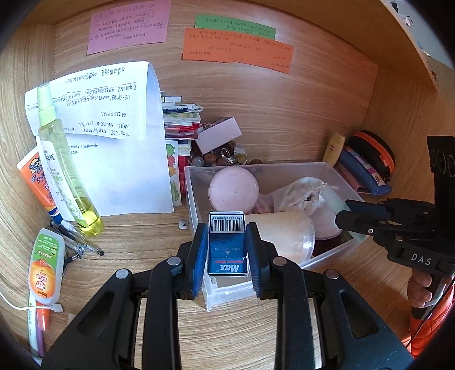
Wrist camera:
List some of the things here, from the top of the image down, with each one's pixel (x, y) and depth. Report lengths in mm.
- orange sticky note: [199, 44], 221 mm
- orange sticky note: [252, 49], 245 mm
- pink sticky note: [225, 131], 266 mm
- yellow bottle: [334, 149], 386 mm
- clear plastic bin: [270, 177], 272 mm
- white paper sheet: [119, 177], 201 mm
- pink round container: [233, 188], 206 mm

